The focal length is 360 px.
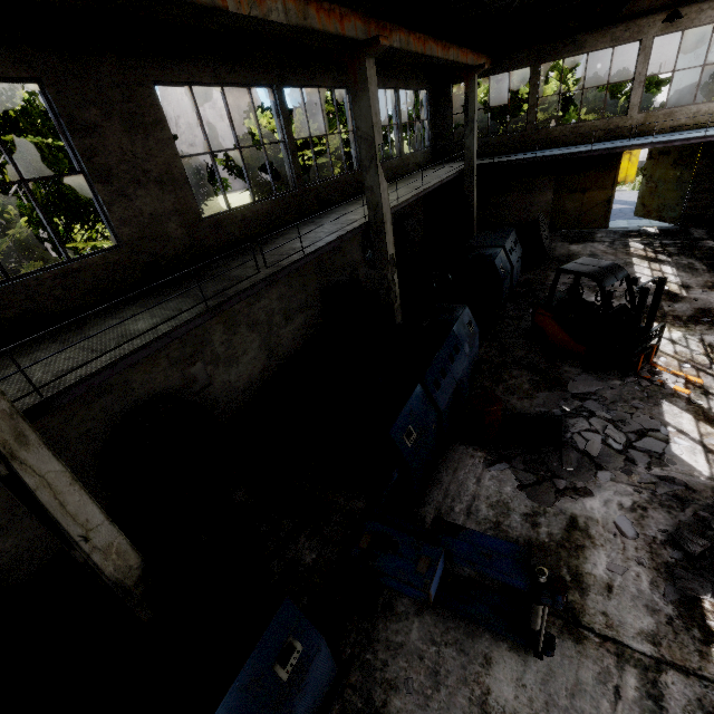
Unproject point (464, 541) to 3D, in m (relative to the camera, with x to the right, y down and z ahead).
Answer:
(1.33, 2.29, 4.42)

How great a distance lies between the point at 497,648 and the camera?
187 inches

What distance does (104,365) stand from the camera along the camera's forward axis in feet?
15.3

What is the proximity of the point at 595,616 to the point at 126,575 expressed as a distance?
6.37 m

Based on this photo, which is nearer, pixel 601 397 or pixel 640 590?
pixel 640 590

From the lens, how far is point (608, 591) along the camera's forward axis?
5102mm

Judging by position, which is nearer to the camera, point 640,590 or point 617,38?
point 640,590

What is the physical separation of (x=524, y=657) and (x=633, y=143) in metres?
18.6

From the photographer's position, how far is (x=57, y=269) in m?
6.10

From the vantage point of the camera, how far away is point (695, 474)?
6.39 metres

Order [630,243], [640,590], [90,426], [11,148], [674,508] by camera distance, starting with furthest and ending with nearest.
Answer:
[630,243], [11,148], [90,426], [674,508], [640,590]

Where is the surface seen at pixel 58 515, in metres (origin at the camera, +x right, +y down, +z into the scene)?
(-3.34, 1.78, 3.99)

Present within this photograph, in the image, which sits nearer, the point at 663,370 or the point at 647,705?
the point at 647,705

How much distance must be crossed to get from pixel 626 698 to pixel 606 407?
543cm

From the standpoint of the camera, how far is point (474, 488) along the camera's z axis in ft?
22.6

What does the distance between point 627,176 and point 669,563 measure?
32350mm

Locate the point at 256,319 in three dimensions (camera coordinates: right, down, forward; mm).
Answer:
(-2883, -1067, 10195)

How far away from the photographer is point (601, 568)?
5.37 meters

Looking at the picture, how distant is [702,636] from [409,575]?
3946mm

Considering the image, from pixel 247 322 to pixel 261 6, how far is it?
21.3 feet

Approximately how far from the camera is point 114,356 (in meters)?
4.84

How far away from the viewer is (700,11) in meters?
13.5

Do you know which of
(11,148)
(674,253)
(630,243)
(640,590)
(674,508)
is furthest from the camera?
(630,243)
